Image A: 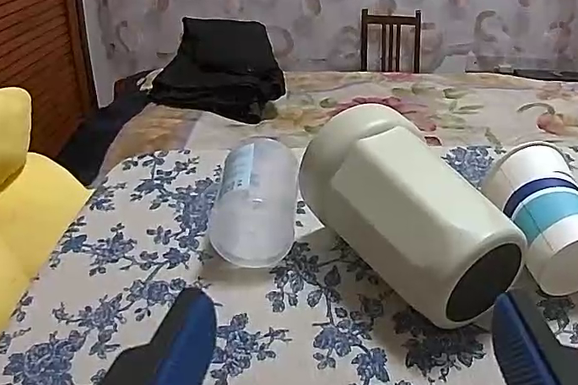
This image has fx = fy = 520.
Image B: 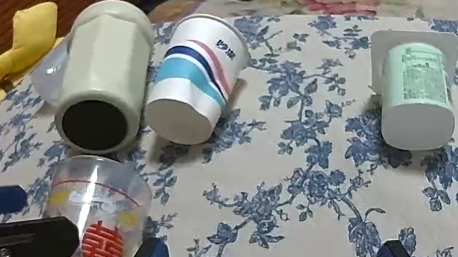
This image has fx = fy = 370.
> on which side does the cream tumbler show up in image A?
right
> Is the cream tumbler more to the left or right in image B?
left
